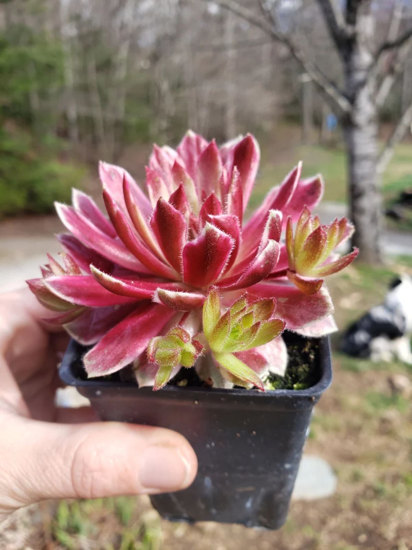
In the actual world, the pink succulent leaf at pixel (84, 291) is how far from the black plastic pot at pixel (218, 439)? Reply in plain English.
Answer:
The pink succulent leaf at pixel (84, 291) and the black plastic pot at pixel (218, 439) sit about 2.4 inches from each other.
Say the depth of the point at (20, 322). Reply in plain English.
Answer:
From the look of it, the point at (20, 322) is 9.3 inches from the camera.
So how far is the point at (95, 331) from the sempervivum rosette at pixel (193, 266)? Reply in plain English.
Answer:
From the point at (95, 331) to the sempervivum rosette at pixel (193, 266) it is 1.5 inches.
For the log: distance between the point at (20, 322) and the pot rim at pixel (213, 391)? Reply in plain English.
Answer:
The vector from the point at (20, 322) to the pot rim at pixel (213, 391) has a length of 4.1 inches.
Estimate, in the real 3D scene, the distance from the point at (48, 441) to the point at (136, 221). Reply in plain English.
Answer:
From the point at (48, 441) to the point at (136, 221) it is 2.9 inches.
